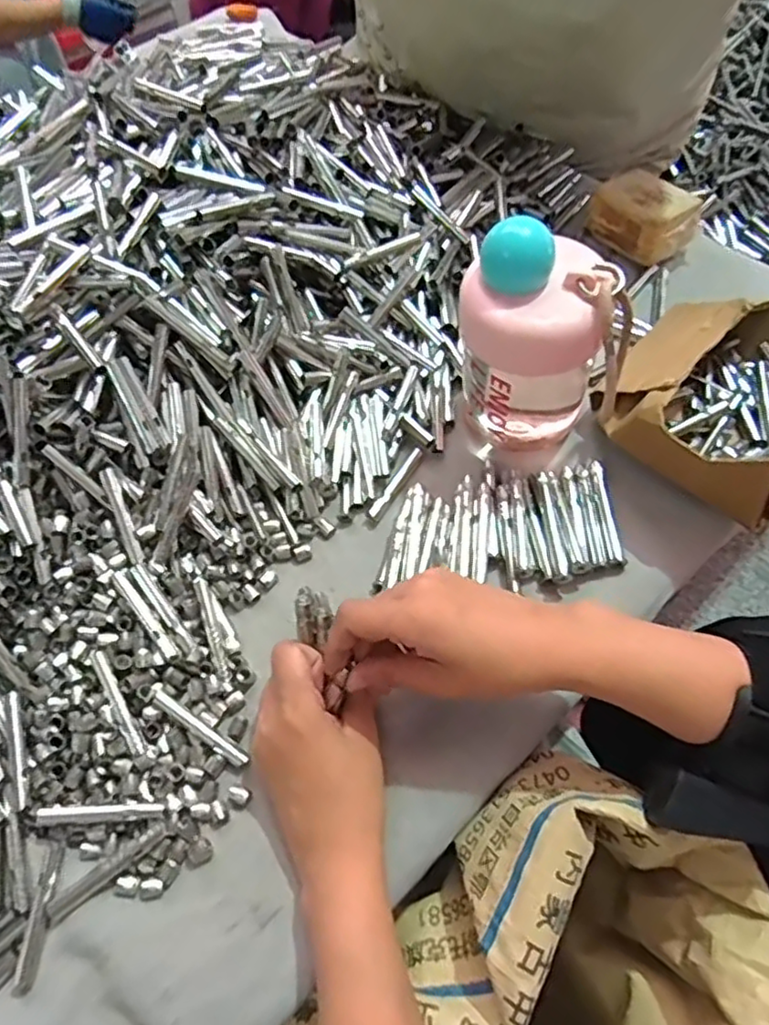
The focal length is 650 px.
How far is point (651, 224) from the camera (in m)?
0.541
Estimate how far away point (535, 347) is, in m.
0.378
